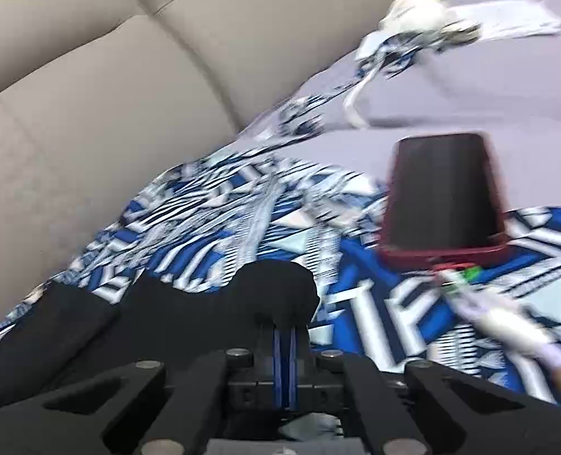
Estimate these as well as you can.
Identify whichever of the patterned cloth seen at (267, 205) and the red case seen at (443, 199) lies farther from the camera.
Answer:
The patterned cloth, by depth.
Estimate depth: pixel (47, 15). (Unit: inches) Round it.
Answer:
19 in.
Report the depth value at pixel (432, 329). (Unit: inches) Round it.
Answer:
About 7 in.
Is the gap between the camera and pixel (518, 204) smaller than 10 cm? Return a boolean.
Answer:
false
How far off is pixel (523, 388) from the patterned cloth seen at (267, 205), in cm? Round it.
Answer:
Somewhere around 24 cm.
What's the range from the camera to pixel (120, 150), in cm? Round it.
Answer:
Roughly 50 cm.
